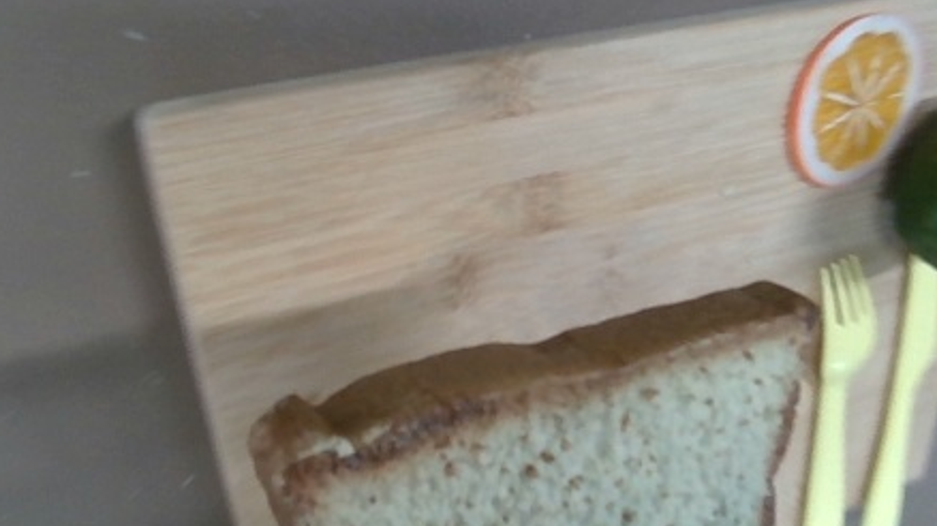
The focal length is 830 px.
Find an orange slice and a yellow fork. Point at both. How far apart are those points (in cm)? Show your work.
Orange slice: at (854, 97), depth ~ 28.1 cm
Yellow fork: at (846, 296), depth ~ 31.9 cm
Gap across the image ~ 6.8 cm
Depth gap = 31.9 - 28.1 = 3.8 cm
Total distance = sqrt(gap across the image**2 + depth gap**2) = sqrt(6.8**2 + 3.8**2) = 7.8 cm
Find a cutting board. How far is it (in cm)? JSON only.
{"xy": [364, 221], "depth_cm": 23.1}
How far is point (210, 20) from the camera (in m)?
0.207
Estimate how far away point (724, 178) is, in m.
0.277
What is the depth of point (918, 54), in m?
0.285
